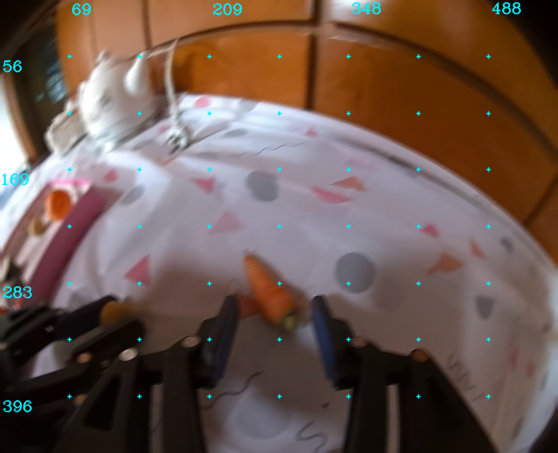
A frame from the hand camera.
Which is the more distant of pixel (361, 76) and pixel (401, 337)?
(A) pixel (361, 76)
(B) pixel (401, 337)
A
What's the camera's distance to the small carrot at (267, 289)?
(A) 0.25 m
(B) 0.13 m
B
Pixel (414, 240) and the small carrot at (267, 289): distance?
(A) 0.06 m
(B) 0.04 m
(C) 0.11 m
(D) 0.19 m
C
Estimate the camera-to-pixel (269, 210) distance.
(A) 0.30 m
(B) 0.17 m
B
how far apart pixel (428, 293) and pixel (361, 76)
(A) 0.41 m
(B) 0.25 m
B
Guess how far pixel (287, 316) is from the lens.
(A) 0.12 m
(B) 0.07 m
A
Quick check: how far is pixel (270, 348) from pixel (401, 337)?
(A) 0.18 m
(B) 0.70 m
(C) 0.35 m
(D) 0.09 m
D
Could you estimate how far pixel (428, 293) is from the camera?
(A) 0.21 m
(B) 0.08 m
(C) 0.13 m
C
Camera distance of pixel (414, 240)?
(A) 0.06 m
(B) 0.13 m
B
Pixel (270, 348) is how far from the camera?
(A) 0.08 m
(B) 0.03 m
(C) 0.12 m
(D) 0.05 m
C
